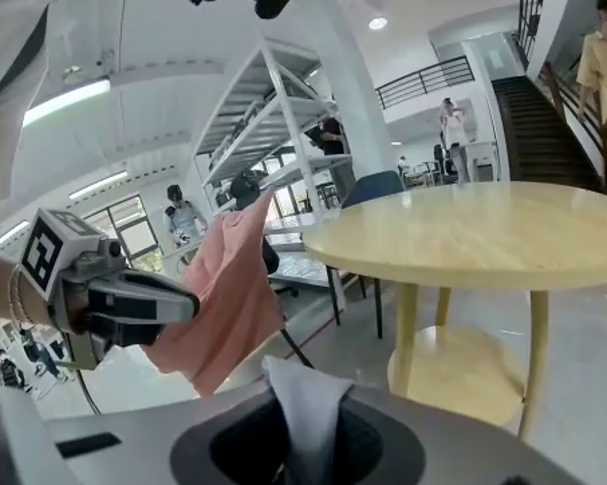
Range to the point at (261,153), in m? Estimated at 2.245 metres.
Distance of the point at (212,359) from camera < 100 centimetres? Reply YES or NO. YES
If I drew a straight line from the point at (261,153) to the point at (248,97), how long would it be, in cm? 65.7 centimetres
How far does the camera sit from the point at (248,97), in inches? Roughly 66.0 inches.
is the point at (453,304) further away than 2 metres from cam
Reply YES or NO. NO
